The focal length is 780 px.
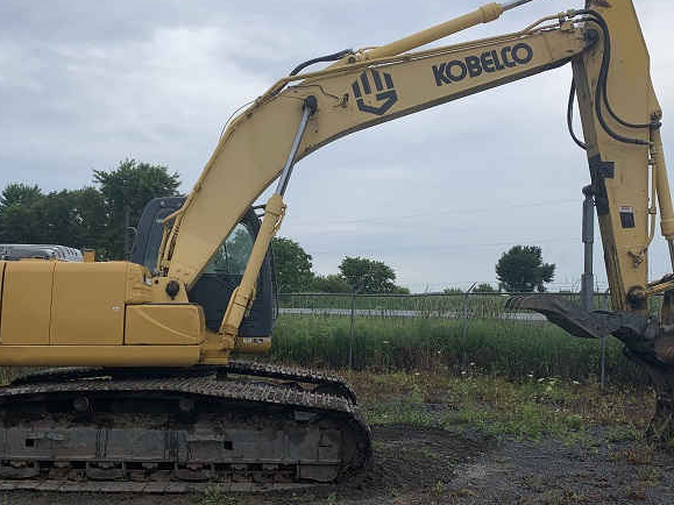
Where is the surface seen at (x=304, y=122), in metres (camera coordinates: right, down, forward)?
(-0.30, -1.19, 7.13)

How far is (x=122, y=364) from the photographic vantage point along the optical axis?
664 cm

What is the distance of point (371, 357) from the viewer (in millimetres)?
15406

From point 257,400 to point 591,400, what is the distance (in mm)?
6970

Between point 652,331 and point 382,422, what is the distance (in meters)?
3.66

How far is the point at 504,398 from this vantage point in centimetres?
1188

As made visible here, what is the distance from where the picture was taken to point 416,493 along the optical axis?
6.46 metres

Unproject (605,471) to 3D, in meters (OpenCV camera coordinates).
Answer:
(2.46, 2.01, 7.25)

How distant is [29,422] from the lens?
6774 mm

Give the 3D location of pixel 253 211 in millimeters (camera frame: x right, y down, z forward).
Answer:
(-829, -409, 7657)

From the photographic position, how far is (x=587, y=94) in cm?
766

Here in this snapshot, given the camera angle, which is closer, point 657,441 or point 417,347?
point 657,441

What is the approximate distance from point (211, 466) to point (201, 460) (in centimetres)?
11

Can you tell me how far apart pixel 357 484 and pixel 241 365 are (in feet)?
6.70

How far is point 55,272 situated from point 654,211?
5.57 m

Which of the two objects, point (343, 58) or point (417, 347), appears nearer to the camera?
point (343, 58)

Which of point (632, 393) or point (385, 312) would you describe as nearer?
point (632, 393)

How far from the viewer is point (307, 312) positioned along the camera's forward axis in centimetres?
1736

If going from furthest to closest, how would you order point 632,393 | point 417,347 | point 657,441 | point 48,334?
point 417,347 > point 632,393 > point 657,441 > point 48,334

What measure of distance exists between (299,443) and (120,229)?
2870 cm

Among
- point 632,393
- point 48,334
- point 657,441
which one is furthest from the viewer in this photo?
point 632,393

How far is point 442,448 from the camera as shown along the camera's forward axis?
328 inches

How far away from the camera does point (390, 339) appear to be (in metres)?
15.4
